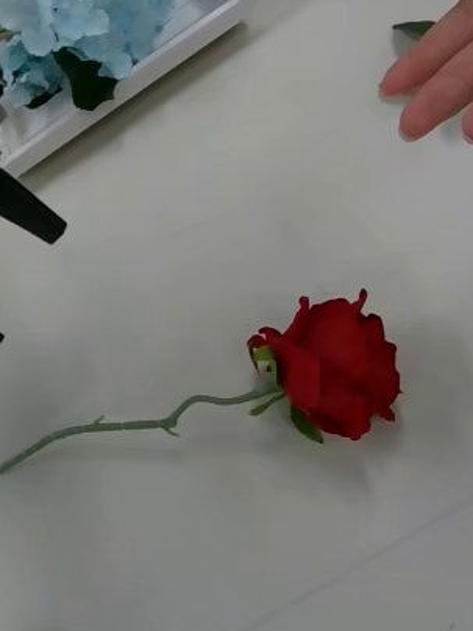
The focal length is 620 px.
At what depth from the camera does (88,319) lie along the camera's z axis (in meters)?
0.51

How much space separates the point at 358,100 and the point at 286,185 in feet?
0.32

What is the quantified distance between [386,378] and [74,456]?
23.8 cm

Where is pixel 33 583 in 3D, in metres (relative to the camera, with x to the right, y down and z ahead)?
(-0.136, 0.179, 0.404)

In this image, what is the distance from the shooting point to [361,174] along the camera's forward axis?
468mm

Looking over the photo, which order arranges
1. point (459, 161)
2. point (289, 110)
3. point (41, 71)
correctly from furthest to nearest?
1. point (41, 71)
2. point (289, 110)
3. point (459, 161)

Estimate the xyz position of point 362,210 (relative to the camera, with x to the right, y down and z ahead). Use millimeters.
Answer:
(91, -77, 450)

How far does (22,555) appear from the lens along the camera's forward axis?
420mm

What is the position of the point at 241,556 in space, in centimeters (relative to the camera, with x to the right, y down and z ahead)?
(0.2, 13.9, 35.6)

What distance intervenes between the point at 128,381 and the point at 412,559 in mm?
233

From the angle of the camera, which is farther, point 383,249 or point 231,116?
point 231,116

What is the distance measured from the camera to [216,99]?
595mm

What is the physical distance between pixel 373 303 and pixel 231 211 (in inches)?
6.19

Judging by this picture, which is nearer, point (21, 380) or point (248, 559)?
point (248, 559)

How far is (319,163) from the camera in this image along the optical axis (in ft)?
1.62

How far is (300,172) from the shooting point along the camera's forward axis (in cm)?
49.6

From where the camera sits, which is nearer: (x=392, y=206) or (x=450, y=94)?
(x=450, y=94)

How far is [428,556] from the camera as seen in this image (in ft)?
1.04

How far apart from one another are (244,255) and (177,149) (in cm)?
16.5

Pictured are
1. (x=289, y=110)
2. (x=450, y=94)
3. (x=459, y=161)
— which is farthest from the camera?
(x=289, y=110)

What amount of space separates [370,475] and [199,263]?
0.22 m

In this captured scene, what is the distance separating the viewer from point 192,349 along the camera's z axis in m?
0.45

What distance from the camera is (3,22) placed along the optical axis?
0.55 m
